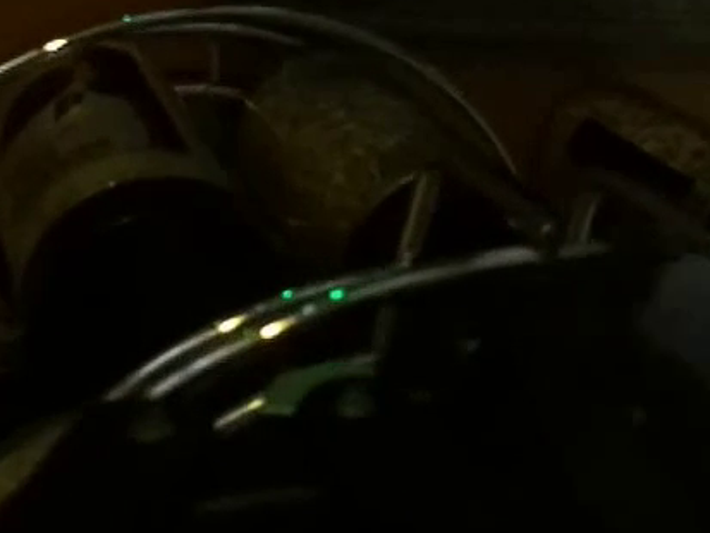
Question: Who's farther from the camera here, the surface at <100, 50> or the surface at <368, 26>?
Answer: surface at <368, 26>

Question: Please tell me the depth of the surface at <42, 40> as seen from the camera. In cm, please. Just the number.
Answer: 29.2

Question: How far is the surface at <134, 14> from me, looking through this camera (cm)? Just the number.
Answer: 29.7

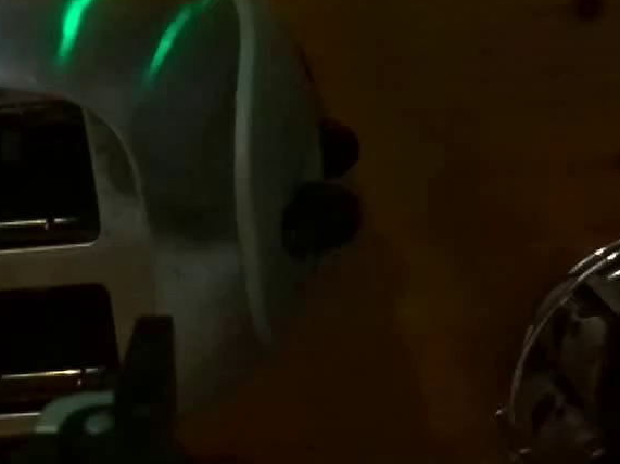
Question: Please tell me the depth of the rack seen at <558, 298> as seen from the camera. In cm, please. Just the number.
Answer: 39.1

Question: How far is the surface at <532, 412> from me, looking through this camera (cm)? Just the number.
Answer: 39.5

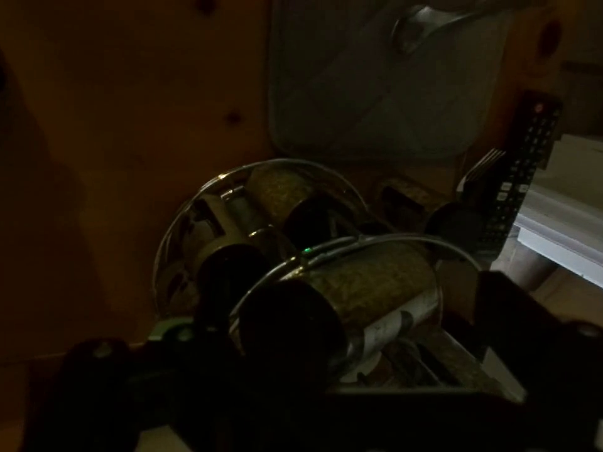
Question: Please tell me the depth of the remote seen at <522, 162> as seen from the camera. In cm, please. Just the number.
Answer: 44.4

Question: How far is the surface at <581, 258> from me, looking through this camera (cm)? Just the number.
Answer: 144.3

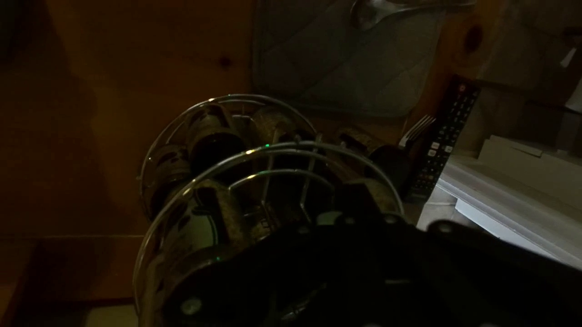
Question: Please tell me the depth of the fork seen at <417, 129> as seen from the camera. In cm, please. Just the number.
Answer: 41.5

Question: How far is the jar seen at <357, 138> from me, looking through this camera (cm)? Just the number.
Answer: 34.8

